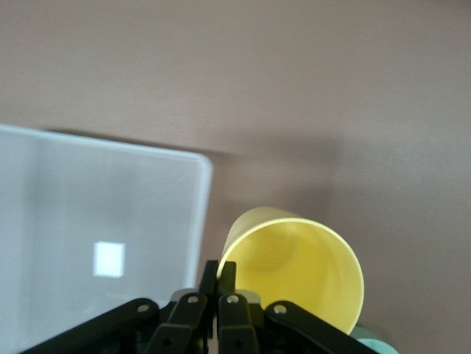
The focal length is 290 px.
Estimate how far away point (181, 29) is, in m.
0.334
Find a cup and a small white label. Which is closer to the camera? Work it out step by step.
Cup: at (290, 258), depth ≈ 22.8 cm
Small white label: at (108, 254), depth ≈ 37.1 cm
Compare the depths: 22.8 < 37.1
Closer: cup
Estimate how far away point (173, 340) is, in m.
0.086
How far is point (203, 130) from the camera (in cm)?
35.2
